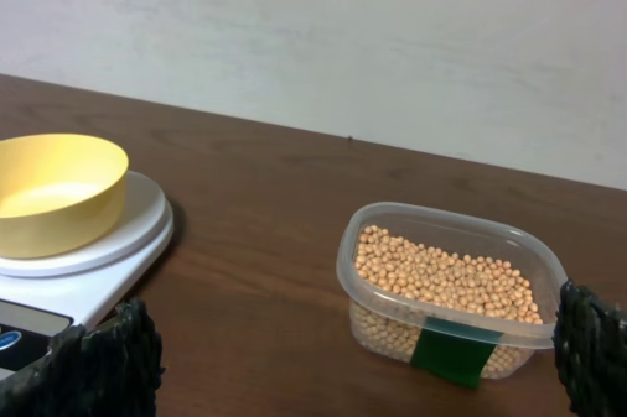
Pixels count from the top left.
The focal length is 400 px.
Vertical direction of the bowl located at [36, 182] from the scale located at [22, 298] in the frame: up
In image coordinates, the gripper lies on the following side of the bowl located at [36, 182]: right.
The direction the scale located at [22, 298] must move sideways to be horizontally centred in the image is right.
